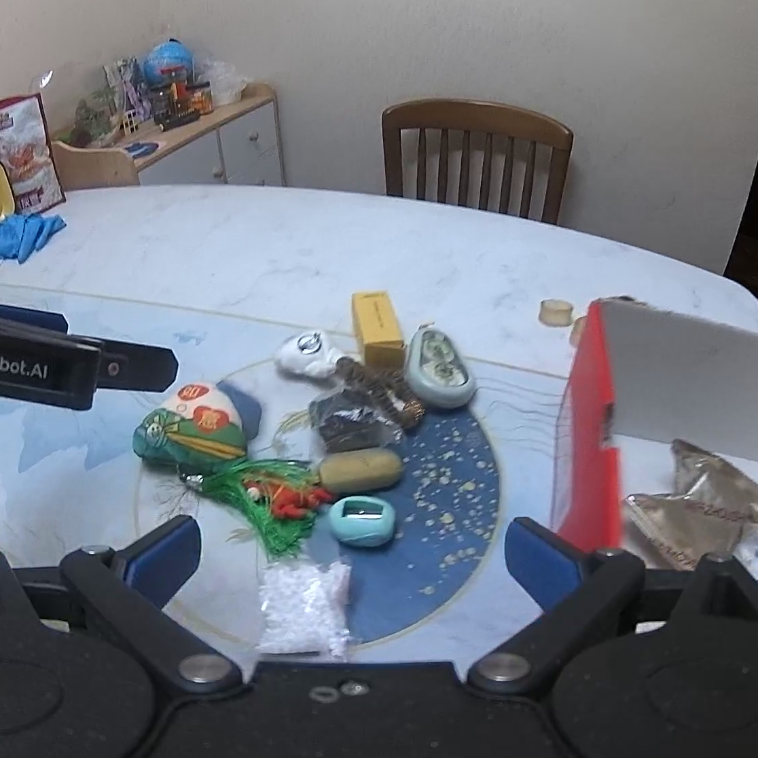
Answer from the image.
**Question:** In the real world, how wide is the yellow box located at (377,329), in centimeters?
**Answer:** Probably around 3.6 cm.

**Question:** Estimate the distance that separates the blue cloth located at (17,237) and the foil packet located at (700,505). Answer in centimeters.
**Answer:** Best guess: 87.4 cm.

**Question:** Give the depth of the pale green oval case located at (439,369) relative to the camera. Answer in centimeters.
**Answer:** The camera is 37.5 cm from the pale green oval case located at (439,369).

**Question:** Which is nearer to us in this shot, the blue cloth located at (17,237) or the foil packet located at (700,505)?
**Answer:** The foil packet is in front.

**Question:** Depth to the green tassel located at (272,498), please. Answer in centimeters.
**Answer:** It's roughly 30.4 cm from the lens.

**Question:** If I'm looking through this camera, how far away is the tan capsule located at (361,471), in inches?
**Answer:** The camera is 12.4 in from the tan capsule located at (361,471).

